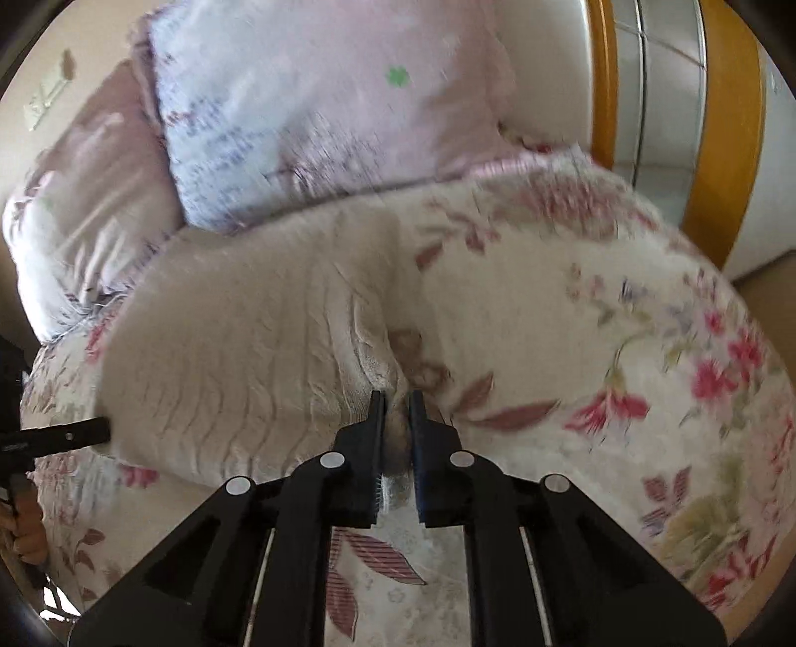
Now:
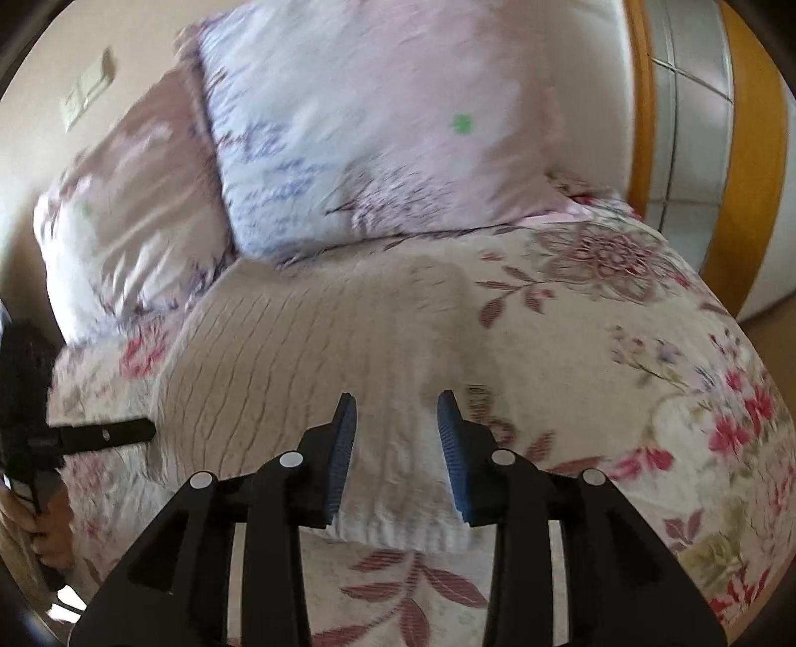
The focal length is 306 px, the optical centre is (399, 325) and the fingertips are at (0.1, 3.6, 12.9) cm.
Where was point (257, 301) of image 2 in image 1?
[197, 266]
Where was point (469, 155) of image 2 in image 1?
[406, 106]
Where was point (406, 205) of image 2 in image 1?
[345, 162]
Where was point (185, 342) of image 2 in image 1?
[128, 311]
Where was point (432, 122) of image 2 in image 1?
[366, 77]
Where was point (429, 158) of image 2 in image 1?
[365, 113]
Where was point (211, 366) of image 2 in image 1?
[155, 338]
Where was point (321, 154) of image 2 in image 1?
[259, 120]
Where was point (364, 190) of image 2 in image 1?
[302, 151]
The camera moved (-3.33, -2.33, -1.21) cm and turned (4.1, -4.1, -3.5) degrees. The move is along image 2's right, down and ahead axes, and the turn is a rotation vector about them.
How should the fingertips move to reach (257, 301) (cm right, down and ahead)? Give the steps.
Match in image 1: (197, 266)
Lens distortion: too large to triangulate
Depth: about 23.2 cm
Right of the camera: about -11.6 cm
Down from the camera: about -1.9 cm
Offset = (right, down, depth) - fingertips = (-11.6, -1.9, 23.2) - (0.1, 3.6, 12.9) = (-11.7, -5.5, 10.3) cm
Between the fingers? no
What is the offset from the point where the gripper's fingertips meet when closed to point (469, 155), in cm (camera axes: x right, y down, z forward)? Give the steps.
Match in image 1: (406, 106)
Lens distortion: too large to triangulate
Depth: about 26.8 cm
Right of the camera: about 7.1 cm
Down from the camera: about -17.1 cm
Offset = (right, down, depth) - fingertips = (7.1, -17.1, 26.8) - (0.1, 3.6, 12.9) = (7.0, -20.7, 13.9) cm
Between the fingers? no
